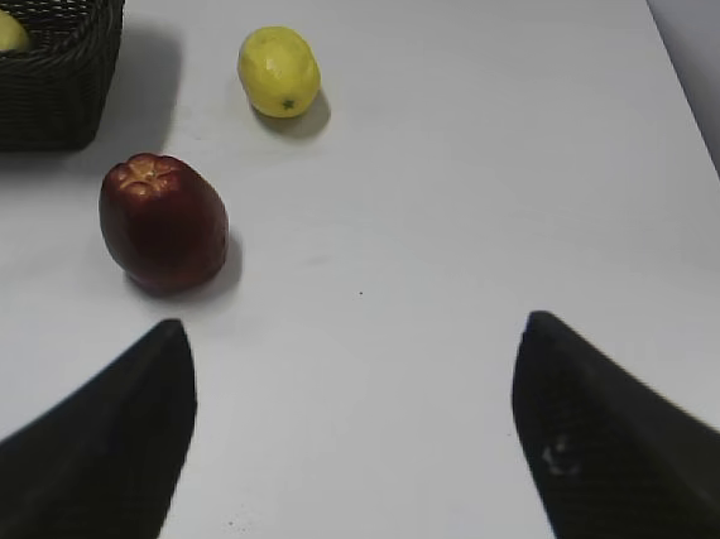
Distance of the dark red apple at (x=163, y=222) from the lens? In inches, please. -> Approximately 13.4 in.
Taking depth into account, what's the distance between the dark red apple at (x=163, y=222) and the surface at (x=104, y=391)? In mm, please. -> 263 mm or so.
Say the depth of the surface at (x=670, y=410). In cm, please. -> Maybe 8.6 cm.
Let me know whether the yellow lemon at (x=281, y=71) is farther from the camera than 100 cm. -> no
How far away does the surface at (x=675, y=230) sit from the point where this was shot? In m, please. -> About 0.437 m.
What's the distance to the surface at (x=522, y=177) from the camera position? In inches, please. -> Roughly 18.1 in.
